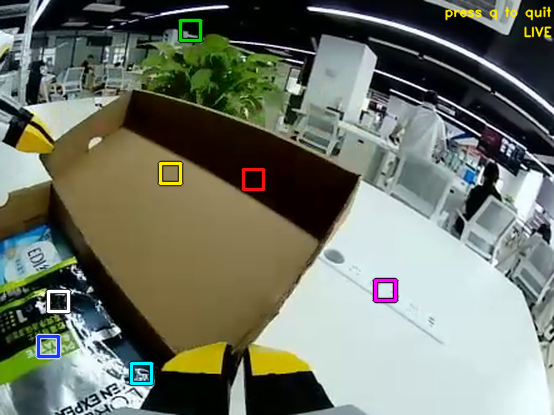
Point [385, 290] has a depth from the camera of 15.9 in.
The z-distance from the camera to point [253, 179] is 8.9 in.
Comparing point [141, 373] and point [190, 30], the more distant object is point [190, 30].
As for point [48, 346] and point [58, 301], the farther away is point [58, 301].
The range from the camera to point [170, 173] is 9.6 in.
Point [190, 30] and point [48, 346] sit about 291.7 in from each other.
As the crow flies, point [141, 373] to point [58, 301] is 3.7 in.
